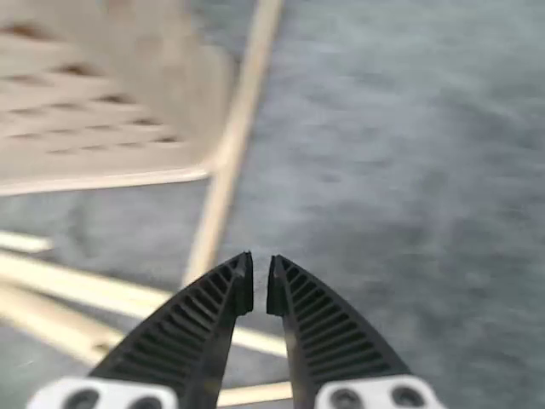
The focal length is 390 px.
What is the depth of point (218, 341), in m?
0.10
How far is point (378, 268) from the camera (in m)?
0.17
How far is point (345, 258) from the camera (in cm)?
17.4
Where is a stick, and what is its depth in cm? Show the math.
Pixel: (249, 87)
Edges: (222, 140), (245, 146)
Apparent span = sqrt((245 - 222)^2 + (146 - 140)^2) = 24 px
Real span ≈ 1.3 cm
Depth = focal length * real span / apparent span = 390 * 1.3 / 24 = 21.1 cm
